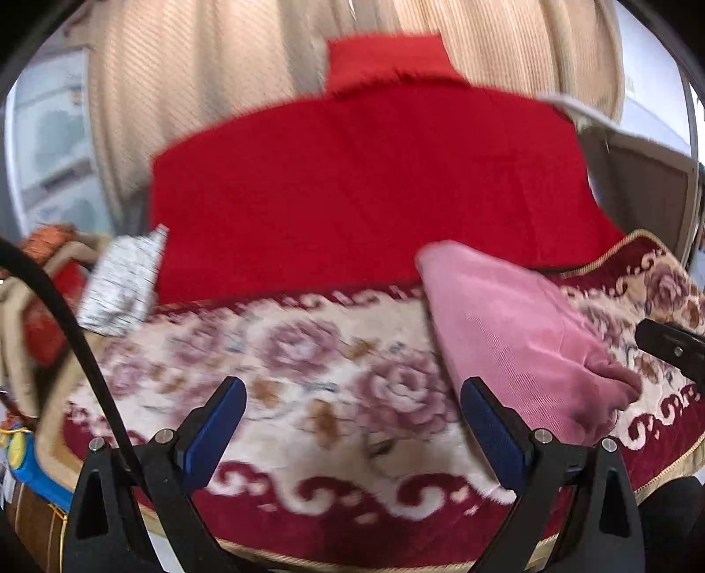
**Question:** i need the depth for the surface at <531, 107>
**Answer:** The surface at <531, 107> sits about 479 mm away.

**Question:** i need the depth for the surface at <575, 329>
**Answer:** The surface at <575, 329> sits about 213 mm away.

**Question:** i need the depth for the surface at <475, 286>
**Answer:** The surface at <475, 286> sits about 303 mm away.

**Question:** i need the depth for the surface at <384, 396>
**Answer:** The surface at <384, 396> sits about 304 mm away.

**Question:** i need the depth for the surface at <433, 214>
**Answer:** The surface at <433, 214> sits about 539 mm away.

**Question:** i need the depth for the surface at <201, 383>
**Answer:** The surface at <201, 383> sits about 350 mm away.

